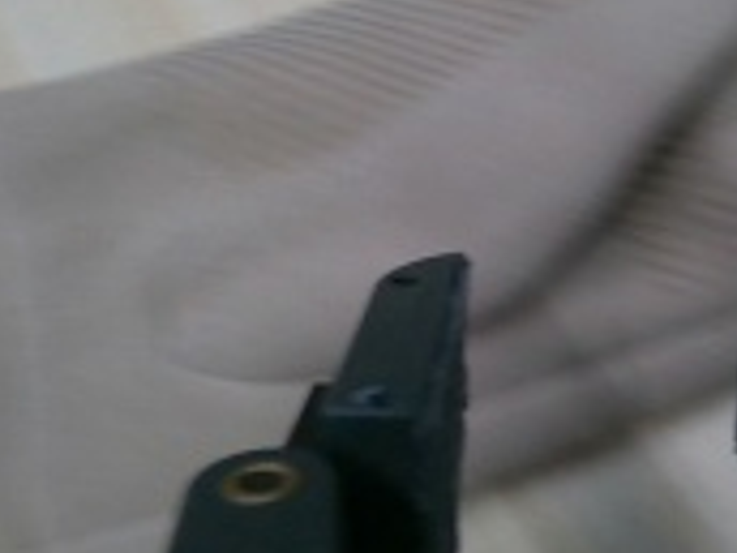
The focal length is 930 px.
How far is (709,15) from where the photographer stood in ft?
0.41

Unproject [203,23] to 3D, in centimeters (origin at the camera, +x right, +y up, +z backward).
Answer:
(-3.0, 4.8, -18.2)

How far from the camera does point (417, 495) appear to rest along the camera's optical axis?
0.232ft

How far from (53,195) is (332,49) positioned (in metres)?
0.06

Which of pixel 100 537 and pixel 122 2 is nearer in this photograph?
pixel 100 537

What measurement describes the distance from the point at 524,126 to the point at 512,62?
0.54 inches

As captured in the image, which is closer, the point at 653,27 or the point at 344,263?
the point at 653,27

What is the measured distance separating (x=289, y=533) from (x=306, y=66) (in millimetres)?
120

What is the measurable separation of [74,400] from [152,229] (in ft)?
0.10

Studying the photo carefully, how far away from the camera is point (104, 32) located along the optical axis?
186mm

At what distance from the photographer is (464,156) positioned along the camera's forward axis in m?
0.14

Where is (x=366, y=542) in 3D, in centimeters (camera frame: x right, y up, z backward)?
(0.0, -2.0, -7.2)

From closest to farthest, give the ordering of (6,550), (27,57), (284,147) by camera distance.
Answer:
(6,550) < (284,147) < (27,57)

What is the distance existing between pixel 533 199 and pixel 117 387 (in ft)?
0.23

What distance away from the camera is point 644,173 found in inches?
5.21

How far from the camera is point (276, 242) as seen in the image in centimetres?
15.6

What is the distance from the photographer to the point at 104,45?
18.5 centimetres

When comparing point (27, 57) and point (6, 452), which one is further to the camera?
point (27, 57)

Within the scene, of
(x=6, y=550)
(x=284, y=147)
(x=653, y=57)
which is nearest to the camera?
(x=653, y=57)

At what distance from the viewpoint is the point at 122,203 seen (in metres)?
0.17

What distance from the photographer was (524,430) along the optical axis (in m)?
0.13

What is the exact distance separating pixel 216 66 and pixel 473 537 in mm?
98

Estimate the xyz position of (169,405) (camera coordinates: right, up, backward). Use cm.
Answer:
(-3.0, -2.0, -14.9)
